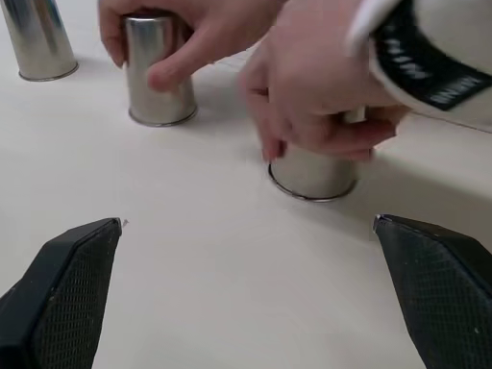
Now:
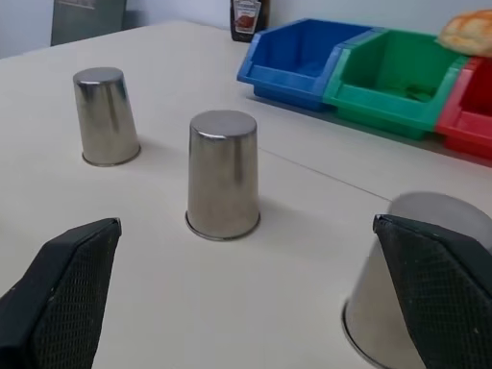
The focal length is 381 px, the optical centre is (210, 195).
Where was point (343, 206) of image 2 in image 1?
hidden
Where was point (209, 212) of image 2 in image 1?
[150, 101]
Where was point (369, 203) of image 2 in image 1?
hidden
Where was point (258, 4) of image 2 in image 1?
out of view
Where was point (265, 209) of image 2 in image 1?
[202, 99]
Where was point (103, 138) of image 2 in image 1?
[38, 51]
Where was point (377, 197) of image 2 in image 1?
hidden
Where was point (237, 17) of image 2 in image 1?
out of view
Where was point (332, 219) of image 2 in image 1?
hidden
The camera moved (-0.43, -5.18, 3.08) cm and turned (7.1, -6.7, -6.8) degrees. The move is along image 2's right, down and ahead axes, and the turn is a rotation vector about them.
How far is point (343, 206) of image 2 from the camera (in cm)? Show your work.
Match in image 1: hidden, so can't triangulate
Depth ≈ 30.8 cm
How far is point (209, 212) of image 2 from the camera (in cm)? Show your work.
Match in image 1: (150, 101)
Lens distortion: small
Corrected for the turn = (150, 101) rotated by (-7.1, 6.7, 6.8) degrees = (204, 147)
Disparity in y = 147 - 212 = -65 px
Pixels from centre = 147 - 195 = -48 px
Depth = (focal length * move down - pixels from centre * move ahead) / disparity = (381 * (-5.18) - (-48) * 3.08) / (-65) = (-1973.58 - (-147.84)) / (-65) = -1825.74 / (-65) = 28.1 cm
